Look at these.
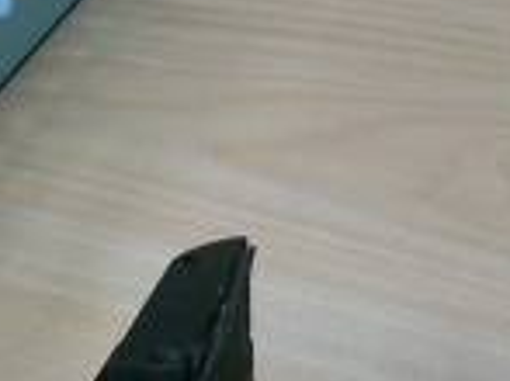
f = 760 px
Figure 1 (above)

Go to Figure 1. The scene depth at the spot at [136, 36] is 25cm.
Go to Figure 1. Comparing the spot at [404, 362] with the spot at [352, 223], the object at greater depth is the spot at [352, 223].
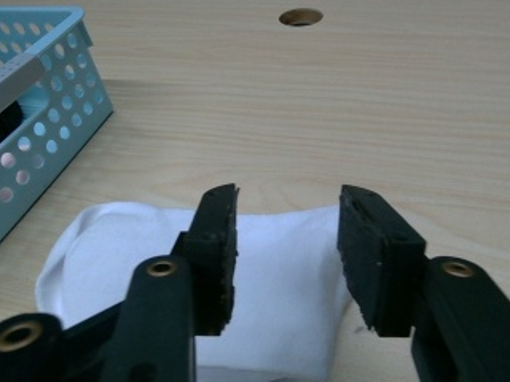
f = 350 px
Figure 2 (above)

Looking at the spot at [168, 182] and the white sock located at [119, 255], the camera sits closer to the white sock located at [119, 255].
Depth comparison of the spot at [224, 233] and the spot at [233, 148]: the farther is the spot at [233, 148].
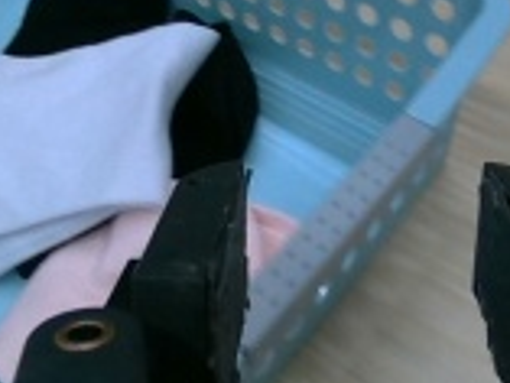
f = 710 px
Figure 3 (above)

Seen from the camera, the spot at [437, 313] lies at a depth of 25cm.
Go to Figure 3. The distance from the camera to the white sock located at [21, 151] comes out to 26cm.
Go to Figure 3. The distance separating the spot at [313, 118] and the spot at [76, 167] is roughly 10cm.
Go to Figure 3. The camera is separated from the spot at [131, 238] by 25cm.
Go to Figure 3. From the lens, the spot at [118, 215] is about 25cm away.
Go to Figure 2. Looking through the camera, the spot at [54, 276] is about 19cm away.
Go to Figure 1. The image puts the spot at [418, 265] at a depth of 17cm.
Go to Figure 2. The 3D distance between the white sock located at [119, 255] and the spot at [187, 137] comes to 11cm.
